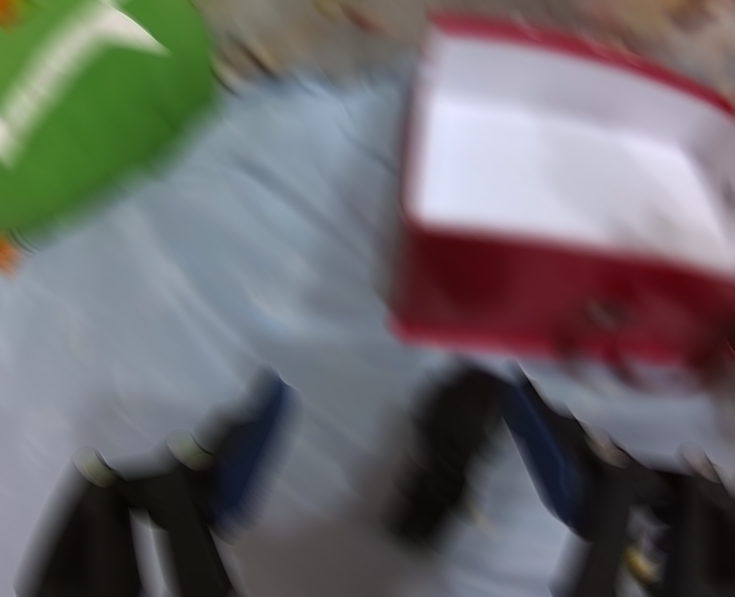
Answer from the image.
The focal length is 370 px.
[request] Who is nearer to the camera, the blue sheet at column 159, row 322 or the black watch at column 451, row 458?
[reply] black watch
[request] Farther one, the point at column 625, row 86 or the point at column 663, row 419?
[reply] point at column 625, row 86
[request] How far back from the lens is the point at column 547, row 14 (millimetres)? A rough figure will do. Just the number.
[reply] 237
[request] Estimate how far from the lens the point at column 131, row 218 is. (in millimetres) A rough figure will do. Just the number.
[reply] 262
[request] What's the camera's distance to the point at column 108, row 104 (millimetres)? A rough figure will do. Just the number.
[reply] 250
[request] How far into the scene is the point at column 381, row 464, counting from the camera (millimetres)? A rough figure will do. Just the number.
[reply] 157
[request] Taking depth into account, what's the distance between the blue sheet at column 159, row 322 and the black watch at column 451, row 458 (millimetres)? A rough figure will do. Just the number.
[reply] 184
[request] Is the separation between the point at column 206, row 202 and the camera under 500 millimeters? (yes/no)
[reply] yes
